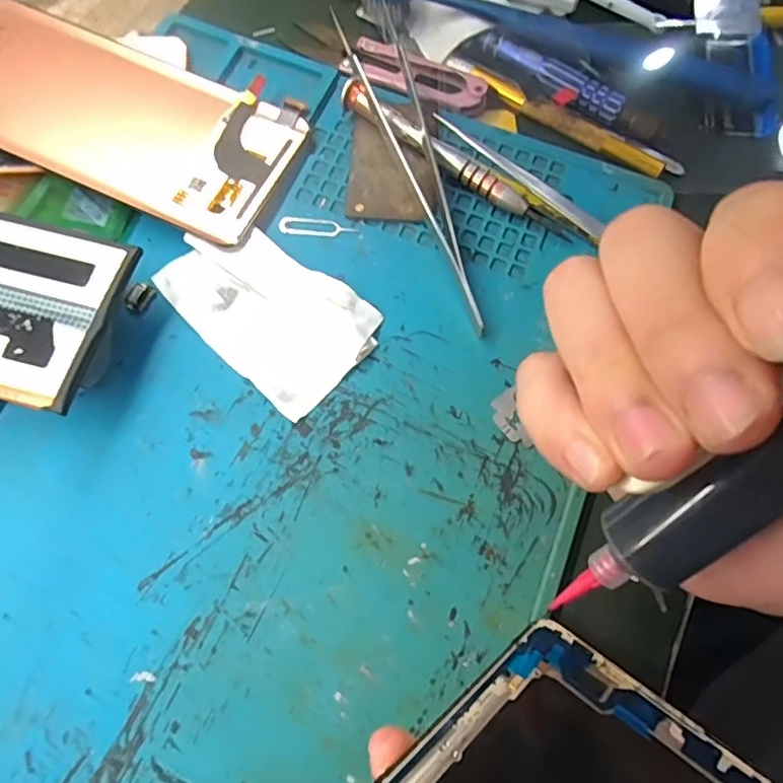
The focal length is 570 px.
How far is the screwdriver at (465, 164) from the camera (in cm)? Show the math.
Edge pixels: (342, 90), (568, 238)
Real size across the line of sight ≈ 11.4 cm
Size in pixels = √((568 − 342)² + (238 − 90)²) = 270 px
Distance from the camera = focal length × real size / size in pixels = 570 × 11.4 / 270 = 24.1 cm
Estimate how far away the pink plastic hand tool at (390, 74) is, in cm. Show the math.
Edge pixels: (294, 25), (487, 95)
Real size across the line of sight ≈ 9.4 cm
Size in pixels = √((487 − 294)² + (95 − 25)²) = 205 px
Distance from the camera = focal length × real size / size in pixels = 570 × 9.4 / 205 = 26.1 cm
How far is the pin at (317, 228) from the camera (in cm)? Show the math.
Edge pixels: (278, 225), (357, 230)
Real size across the line of sight ≈ 3.3 cm
Size in pixels = √((357 − 278)² + (230 − 225)²) = 79 px
Distance from the camera = focal length × real size / size in pixels = 570 × 3.3 / 79 = 23.8 cm
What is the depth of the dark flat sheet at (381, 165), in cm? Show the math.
Edge pixels: (357, 115), (357, 219)
Real size across the line of sight ≈ 4.5 cm
Size in pixels = 219 − 115 = 104 px
Distance from the camera = focal length × real size / size in pixels = 570 × 4.5 / 104 = 24.7 cm
